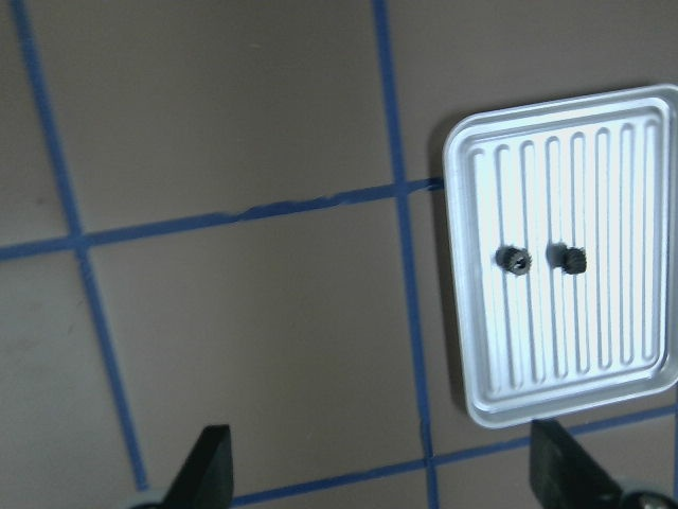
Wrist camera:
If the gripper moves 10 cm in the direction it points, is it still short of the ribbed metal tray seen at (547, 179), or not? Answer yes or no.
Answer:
Yes.
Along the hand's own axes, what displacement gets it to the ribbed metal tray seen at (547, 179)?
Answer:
Right 14.9 cm; up 9.1 cm; forward 23.8 cm.
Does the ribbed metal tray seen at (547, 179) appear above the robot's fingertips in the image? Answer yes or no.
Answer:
Yes.
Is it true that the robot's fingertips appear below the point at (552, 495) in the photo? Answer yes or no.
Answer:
No.
